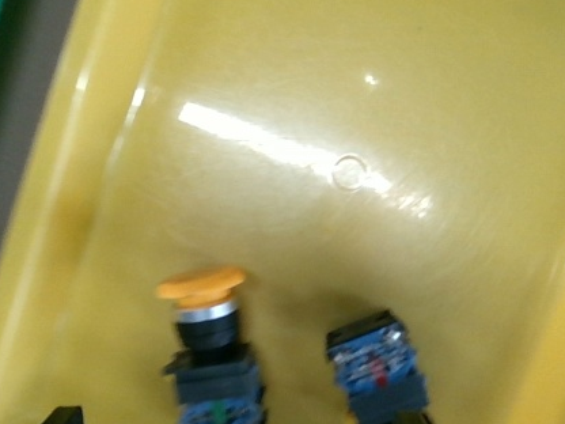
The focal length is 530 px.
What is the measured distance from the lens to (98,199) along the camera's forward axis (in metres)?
0.25

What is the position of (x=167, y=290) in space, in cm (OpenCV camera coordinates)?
(-4.9, 3.4, 22.3)

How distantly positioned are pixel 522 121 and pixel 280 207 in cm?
11.5

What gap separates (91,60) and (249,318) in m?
0.14

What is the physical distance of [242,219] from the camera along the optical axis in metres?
0.25

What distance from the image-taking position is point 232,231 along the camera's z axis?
0.25 metres

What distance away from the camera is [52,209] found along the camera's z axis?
23.2 centimetres

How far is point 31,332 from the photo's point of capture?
0.793ft

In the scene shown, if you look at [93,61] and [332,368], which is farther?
[332,368]

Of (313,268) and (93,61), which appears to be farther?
(313,268)

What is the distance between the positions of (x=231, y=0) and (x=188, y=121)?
0.192 feet

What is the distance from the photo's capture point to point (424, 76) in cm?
23.9

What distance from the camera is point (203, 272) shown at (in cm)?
24.0

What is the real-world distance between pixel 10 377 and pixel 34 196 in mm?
86

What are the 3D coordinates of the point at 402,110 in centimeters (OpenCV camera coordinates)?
(5.4, -4.6, 24.0)

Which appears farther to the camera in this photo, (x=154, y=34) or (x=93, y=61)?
(x=154, y=34)

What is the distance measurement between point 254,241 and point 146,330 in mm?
69

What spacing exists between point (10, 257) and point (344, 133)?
159 mm

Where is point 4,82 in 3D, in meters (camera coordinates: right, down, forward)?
(-0.133, -0.062, 0.252)

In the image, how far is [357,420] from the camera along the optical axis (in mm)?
220

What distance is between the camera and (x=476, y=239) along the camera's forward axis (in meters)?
0.24
